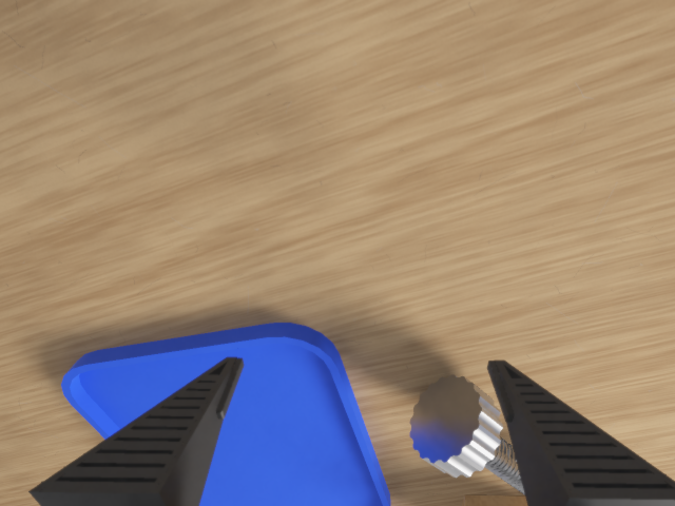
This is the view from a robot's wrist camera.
how far is it the spot at pixel 416,218 to the tray located at 265,421 170 mm
Estimate depth: the tray located at 265,421. 246 mm
Give the depth of the bolt located at 462,431 relative to the camera. 182 mm
how far between the bolt located at 462,431 and the spot at pixel 304,380 92 mm
Which sits further from the lens, the spot at pixel 416,218 or the spot at pixel 657,381? the spot at pixel 657,381
From where this photo was taken, how far away is the spot at pixel 216,147? 155 mm
Distance between the spot at pixel 2,467 and the spot at pixel 216,147 please 327 mm
Guess how far the spot at pixel 2,467 is from the lens. 305 mm
